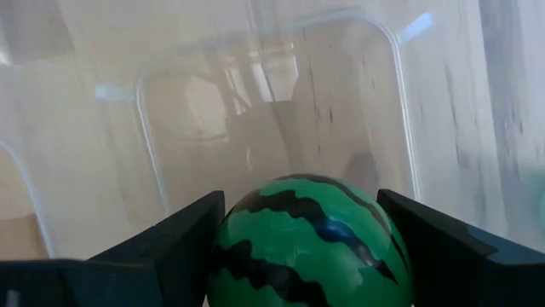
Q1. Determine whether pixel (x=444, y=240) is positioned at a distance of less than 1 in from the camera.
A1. no

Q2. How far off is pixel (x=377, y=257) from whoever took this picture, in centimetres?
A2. roughly 6.8 cm

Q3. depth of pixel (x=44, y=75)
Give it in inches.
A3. roughly 5.0 in

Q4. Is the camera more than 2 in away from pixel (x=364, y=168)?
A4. yes

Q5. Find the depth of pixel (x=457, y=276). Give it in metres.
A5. roughly 0.065 m

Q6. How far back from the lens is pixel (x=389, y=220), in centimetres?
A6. roughly 8.2 cm

